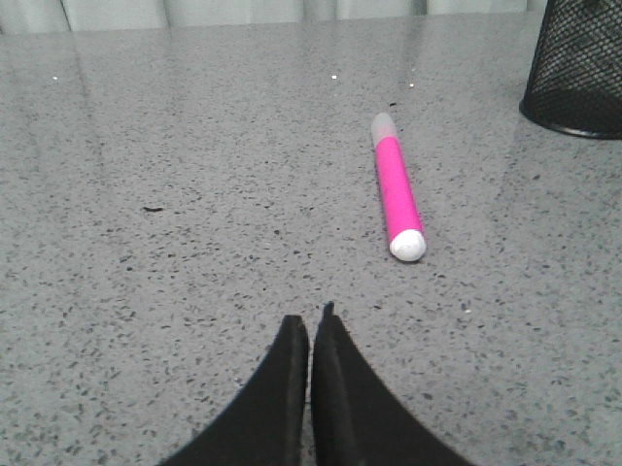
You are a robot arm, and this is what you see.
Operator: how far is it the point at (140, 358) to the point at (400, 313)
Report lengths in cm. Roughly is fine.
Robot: 10 centimeters
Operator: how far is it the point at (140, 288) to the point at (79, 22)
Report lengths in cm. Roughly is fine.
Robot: 46 centimeters
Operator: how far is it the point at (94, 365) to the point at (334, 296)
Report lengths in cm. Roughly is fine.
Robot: 9 centimeters
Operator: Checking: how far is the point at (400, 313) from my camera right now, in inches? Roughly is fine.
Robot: 7 inches
